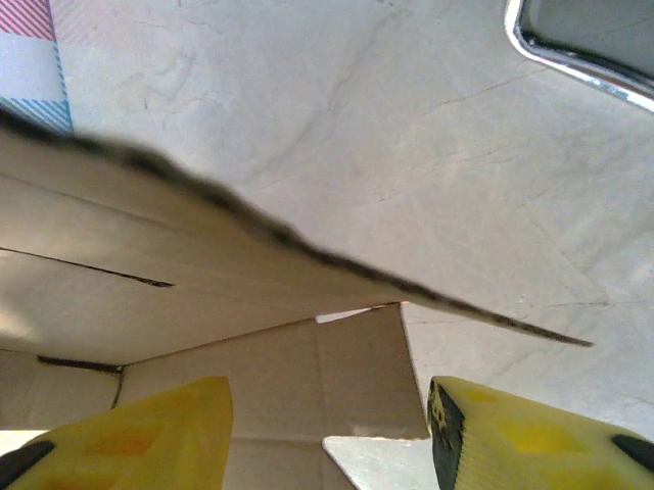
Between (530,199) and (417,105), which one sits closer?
(530,199)

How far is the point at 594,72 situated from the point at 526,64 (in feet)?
0.098

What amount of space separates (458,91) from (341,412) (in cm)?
17.1

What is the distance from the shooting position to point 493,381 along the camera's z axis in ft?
0.741

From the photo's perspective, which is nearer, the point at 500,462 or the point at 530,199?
the point at 500,462

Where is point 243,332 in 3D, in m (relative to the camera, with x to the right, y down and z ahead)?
(-0.032, 0.035, 0.162)

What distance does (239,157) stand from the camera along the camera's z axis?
337 mm

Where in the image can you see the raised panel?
[153, 276]

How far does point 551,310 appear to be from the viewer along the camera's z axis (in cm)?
19.9

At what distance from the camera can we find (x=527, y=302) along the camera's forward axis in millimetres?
205

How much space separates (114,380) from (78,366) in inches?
0.90

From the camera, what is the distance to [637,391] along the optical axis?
7.13 inches

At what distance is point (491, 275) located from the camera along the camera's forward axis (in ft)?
0.708

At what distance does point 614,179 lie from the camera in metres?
0.172

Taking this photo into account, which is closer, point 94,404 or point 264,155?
point 94,404

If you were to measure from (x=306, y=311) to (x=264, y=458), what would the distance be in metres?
0.058

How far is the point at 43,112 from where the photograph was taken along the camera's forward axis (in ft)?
1.932

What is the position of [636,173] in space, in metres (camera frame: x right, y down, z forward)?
(0.132, -0.031, 0.167)
